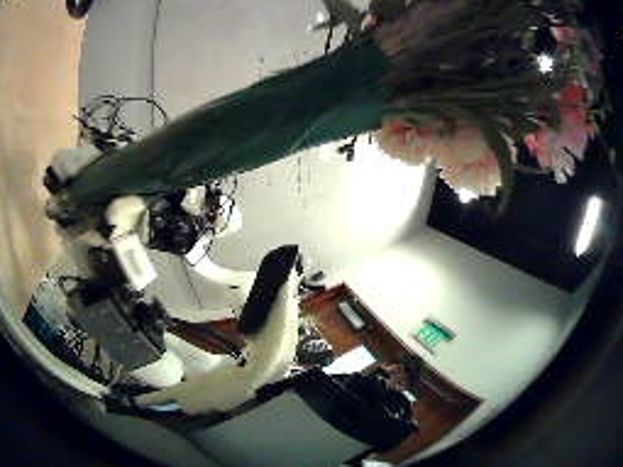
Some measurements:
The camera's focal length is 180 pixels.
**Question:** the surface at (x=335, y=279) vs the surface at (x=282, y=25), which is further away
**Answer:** The surface at (x=335, y=279).

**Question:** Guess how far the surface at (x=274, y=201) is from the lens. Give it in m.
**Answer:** 1.20 m.

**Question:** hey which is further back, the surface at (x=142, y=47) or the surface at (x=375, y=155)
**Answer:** The surface at (x=375, y=155).

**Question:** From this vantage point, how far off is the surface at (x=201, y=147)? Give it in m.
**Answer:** 0.06 m.

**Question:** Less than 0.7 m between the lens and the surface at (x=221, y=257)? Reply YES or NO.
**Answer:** NO.

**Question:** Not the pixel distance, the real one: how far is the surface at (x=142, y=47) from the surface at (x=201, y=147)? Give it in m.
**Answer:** 1.20 m.

